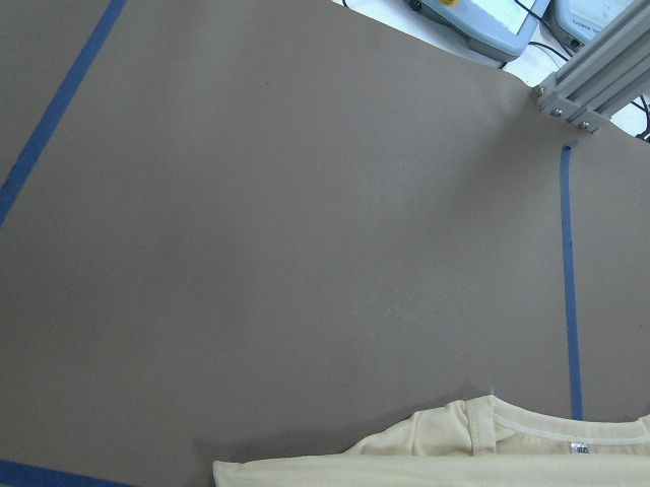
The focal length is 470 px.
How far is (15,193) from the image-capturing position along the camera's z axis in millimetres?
271

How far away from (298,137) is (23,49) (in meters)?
0.19

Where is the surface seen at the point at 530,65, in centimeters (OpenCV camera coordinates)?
(28.1, -24.8, 64.6)

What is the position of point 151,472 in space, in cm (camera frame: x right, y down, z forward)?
(-8.9, 11.6, 24.2)

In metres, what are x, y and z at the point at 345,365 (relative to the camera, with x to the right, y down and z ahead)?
(0.013, 0.075, 0.297)

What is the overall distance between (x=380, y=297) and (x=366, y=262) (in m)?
0.03

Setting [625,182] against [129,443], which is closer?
[129,443]

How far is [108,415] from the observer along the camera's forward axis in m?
0.24

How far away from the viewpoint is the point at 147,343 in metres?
0.26

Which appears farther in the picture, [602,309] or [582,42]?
[582,42]

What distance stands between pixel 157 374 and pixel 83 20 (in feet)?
0.82

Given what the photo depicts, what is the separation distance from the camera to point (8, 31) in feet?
1.00

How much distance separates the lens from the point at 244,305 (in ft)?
0.95

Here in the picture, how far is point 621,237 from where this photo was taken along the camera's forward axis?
427 millimetres

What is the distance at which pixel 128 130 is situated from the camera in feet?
1.01

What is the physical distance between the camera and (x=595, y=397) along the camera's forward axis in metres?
0.35

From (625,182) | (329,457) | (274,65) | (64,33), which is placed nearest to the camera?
(329,457)

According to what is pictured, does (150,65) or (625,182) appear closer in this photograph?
(150,65)

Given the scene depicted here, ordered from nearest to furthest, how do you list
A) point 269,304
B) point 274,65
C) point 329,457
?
point 329,457, point 269,304, point 274,65

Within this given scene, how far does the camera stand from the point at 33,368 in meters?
0.24

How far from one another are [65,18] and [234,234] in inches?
7.58

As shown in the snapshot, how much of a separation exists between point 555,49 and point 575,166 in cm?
32.9

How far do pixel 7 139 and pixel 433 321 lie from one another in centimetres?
29.3
